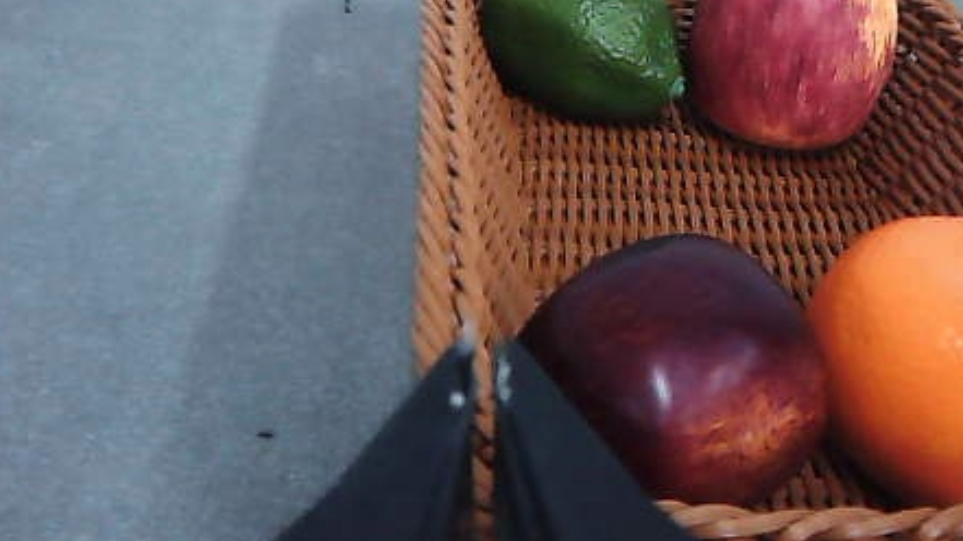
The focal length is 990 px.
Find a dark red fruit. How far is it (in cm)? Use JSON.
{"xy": [684, 365], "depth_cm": 19.9}
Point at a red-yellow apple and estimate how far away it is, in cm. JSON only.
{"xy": [793, 44], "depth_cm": 33.2}
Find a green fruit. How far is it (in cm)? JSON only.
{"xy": [579, 33], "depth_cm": 35.0}
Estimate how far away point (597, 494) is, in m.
0.088
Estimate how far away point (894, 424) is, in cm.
21.6
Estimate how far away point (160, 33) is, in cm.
42.7
